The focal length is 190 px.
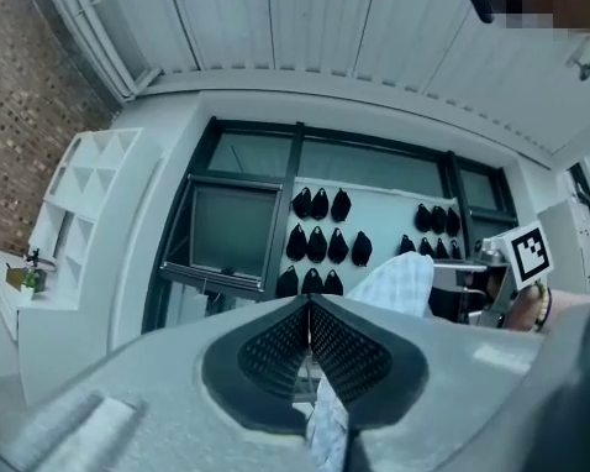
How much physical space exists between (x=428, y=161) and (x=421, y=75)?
0.935m

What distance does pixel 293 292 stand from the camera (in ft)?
4.278

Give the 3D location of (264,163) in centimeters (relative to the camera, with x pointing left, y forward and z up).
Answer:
(30.3, 170.9, 69.4)

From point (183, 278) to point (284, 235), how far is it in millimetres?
834

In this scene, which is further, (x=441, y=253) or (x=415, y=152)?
(x=415, y=152)

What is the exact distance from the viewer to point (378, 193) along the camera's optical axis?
1523 millimetres

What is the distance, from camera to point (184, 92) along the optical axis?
4.680 feet

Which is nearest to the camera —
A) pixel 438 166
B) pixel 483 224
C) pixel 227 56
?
pixel 227 56

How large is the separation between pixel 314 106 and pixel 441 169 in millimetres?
1570

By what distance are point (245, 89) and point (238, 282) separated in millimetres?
1647

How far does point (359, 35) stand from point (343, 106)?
2.030 feet

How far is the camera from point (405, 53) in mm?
912

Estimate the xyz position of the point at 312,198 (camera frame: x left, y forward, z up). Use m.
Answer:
(-0.147, 1.514, 0.311)

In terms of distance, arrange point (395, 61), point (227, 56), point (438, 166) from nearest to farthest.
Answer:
point (395, 61) < point (227, 56) < point (438, 166)

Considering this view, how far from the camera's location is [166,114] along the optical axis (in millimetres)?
1356

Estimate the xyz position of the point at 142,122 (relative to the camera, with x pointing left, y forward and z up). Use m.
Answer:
(1.532, 1.341, 1.025)

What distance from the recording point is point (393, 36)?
80.5 cm

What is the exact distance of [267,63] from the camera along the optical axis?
124.4 centimetres

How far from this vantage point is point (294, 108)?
1.426 meters

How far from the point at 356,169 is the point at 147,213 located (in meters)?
1.807

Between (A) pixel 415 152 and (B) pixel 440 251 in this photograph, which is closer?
(B) pixel 440 251

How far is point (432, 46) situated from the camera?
767 mm
